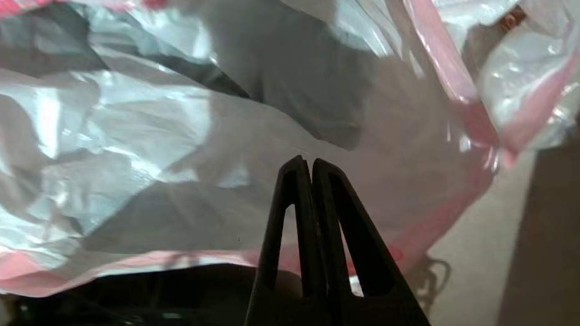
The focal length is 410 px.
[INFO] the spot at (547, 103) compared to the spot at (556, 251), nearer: the spot at (547, 103)
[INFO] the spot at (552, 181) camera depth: 581 mm
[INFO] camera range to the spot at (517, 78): 357 mm
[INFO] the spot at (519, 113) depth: 358 mm
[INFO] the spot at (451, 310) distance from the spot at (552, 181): 275 mm
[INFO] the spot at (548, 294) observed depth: 678 mm
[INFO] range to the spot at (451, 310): 699 mm
